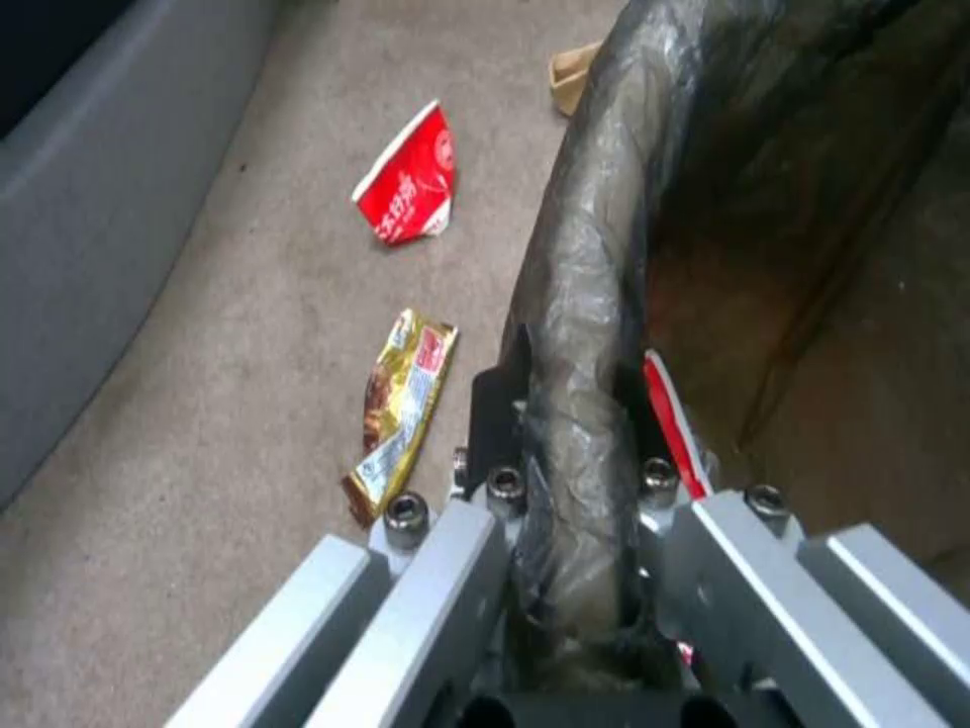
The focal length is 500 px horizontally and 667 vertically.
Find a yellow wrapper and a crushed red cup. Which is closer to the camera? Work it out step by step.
Yellow wrapper: pixel (405, 380), depth: about 51.4 cm
Crushed red cup: pixel (402, 195), depth: about 62.5 cm
Compare the depths: 51.4 < 62.5
Answer: yellow wrapper
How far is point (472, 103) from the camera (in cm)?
80.1
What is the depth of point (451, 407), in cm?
51.7
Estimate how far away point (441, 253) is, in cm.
63.0
